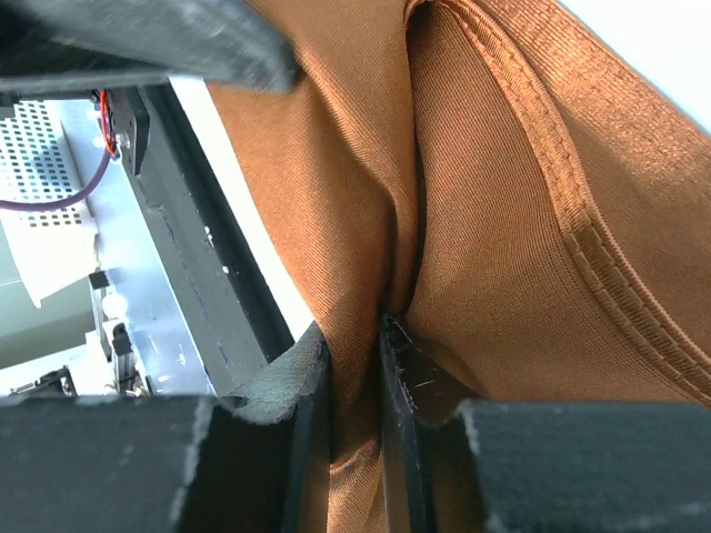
How far into the scene is the point at (574, 181), counting from the camera? I need it in cm. Answer: 9.4
Can you tell if the point at (310, 70) is more than 20 centimetres away from the camera? Answer: No.
At what distance from the camera does the point at (601, 182) appear? I need it in cm. Answer: 9.2
